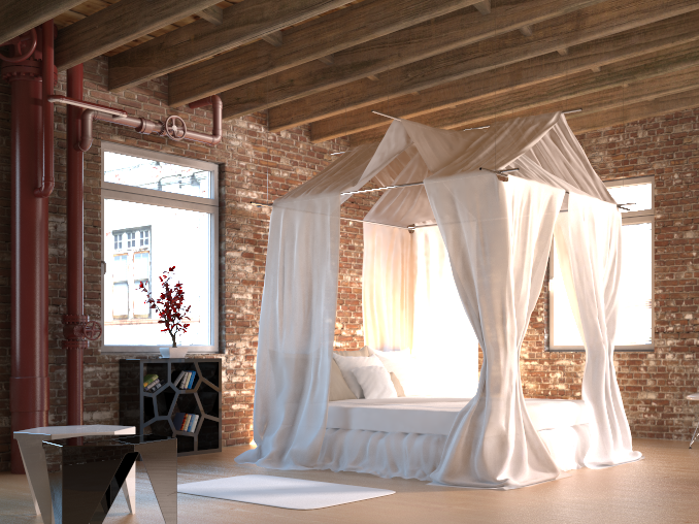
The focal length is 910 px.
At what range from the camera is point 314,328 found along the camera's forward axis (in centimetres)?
713

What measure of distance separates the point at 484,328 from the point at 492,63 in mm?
2559

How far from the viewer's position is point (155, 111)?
8.42 m

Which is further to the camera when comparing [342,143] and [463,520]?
[342,143]

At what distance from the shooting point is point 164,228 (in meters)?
8.51

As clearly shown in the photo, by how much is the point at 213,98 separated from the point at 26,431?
4201 mm

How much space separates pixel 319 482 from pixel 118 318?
2789 mm

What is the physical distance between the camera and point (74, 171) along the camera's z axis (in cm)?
754

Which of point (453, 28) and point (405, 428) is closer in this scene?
point (405, 428)

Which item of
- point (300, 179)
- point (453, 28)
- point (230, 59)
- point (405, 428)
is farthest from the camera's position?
point (300, 179)

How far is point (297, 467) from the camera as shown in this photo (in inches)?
270

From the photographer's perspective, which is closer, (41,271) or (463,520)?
(463,520)

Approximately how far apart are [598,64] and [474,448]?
3.53 m

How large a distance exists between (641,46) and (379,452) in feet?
12.6

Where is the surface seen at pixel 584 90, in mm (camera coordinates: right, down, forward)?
(2127, -1566, 8277)

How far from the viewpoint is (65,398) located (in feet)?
24.9

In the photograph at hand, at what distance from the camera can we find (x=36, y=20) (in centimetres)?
662

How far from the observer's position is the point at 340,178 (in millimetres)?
7405

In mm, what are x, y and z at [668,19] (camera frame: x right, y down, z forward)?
(2505, -1919, 7139)

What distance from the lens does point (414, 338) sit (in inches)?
349

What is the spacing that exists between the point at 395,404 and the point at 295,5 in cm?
295

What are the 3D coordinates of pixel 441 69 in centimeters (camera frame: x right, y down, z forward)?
(79, -164, 793)

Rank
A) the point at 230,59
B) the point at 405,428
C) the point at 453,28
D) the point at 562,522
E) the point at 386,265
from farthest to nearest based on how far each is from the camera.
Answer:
1. the point at 386,265
2. the point at 230,59
3. the point at 453,28
4. the point at 405,428
5. the point at 562,522
